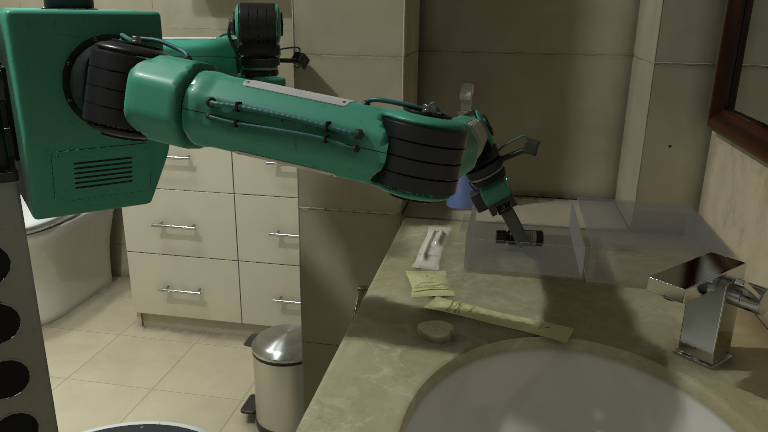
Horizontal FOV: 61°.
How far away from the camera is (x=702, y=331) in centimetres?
79.0

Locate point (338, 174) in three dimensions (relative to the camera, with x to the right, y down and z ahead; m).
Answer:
(-0.054, -0.050, 0.774)

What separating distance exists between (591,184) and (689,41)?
400mm

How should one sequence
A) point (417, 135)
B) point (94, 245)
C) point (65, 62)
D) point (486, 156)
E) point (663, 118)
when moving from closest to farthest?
point (417, 135)
point (65, 62)
point (486, 156)
point (663, 118)
point (94, 245)

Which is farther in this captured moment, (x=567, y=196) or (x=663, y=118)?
(x=567, y=196)

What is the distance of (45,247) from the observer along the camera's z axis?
7.980 feet

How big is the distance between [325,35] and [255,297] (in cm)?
136.0

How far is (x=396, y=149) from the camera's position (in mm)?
726

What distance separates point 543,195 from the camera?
148.9 cm

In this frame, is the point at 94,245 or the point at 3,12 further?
the point at 94,245

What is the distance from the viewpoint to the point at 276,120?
75.7 centimetres

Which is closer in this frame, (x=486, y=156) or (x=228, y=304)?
(x=486, y=156)

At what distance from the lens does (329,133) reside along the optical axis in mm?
744

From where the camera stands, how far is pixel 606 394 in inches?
33.24

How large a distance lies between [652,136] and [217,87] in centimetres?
82.1

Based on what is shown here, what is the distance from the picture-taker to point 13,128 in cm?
96.6

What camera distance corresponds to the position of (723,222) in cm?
109.2

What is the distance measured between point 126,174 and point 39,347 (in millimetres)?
319

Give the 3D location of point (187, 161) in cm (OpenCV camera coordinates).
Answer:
(-69.4, -19.2, 228.4)

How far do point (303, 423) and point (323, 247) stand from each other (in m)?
0.742

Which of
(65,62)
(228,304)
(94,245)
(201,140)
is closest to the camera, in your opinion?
(201,140)

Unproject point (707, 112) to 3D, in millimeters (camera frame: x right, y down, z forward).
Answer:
(589, -188, 1177)

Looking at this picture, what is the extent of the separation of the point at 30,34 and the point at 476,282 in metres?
0.727
